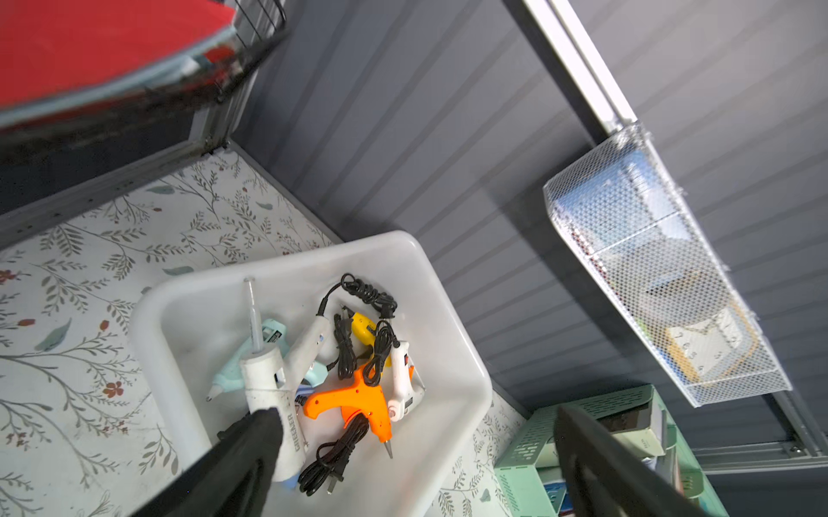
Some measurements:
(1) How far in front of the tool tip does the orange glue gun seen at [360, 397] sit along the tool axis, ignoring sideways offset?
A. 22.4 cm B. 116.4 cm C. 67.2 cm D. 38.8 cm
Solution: A. 22.4 cm
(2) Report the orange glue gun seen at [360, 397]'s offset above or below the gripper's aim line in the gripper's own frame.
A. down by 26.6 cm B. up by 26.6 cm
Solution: A. down by 26.6 cm
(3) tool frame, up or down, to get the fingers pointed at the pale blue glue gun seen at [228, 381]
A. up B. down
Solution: B. down
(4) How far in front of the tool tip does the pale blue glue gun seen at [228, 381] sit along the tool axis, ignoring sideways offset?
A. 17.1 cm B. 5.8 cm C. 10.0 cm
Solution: A. 17.1 cm
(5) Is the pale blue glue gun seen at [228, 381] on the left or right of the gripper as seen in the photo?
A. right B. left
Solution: B. left
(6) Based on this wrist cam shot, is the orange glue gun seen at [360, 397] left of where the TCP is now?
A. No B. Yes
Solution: B. Yes
